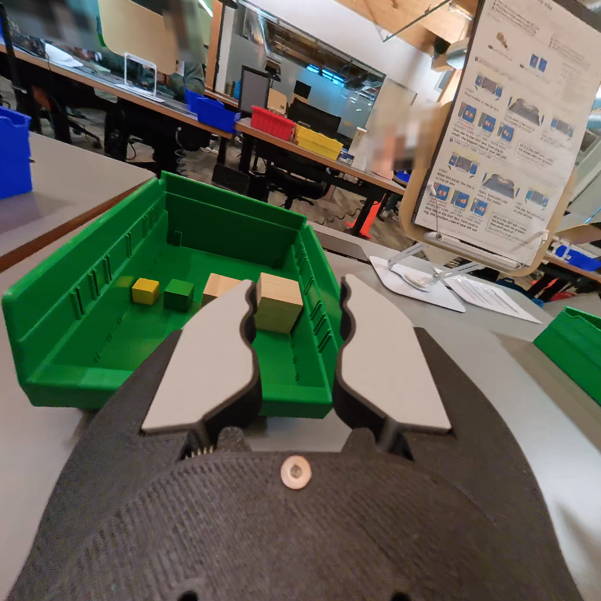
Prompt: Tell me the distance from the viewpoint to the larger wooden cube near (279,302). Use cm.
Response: 28.9 cm

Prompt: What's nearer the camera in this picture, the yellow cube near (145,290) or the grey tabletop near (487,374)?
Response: the yellow cube

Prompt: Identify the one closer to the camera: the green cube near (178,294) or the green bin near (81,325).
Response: the green bin

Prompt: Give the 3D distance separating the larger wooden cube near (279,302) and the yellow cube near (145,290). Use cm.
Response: 14.3 cm

